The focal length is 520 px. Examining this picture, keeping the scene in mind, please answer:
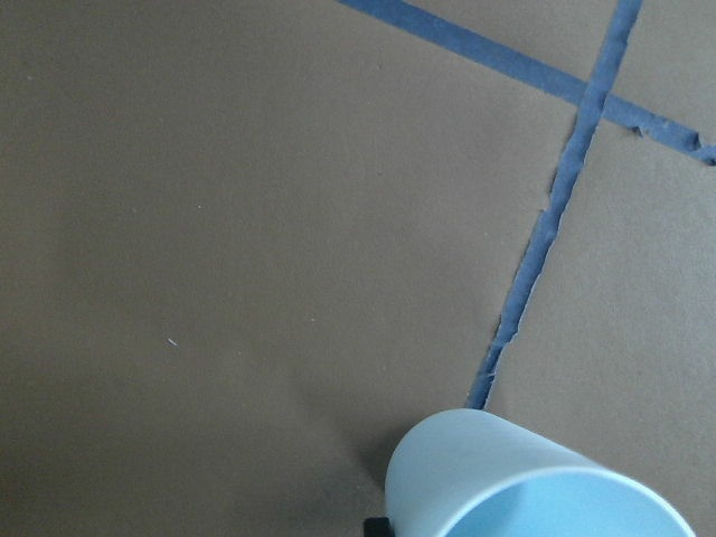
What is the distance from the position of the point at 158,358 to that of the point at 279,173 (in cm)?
8.2

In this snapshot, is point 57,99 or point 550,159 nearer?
point 57,99

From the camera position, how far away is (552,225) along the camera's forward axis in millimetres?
207

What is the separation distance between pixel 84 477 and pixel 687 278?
0.252 meters

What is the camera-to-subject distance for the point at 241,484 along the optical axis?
202mm

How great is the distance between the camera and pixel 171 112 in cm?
18.8

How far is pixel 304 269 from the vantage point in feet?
0.649

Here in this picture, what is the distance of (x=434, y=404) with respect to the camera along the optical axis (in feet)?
0.681

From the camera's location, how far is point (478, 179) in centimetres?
20.2

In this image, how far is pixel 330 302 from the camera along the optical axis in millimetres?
200

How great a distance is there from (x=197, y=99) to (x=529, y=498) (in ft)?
0.628

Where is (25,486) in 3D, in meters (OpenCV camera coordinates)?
(-0.124, 0.080, 0.193)

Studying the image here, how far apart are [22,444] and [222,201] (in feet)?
0.382

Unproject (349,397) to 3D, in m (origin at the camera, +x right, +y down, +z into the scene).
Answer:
(-0.003, 0.049, 0.203)

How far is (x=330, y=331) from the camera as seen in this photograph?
7.90 inches

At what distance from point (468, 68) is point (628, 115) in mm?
68

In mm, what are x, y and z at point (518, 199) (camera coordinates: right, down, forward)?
(63, -28, 204)

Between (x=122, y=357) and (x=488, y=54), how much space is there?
179 mm

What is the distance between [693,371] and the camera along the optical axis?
0.219 metres
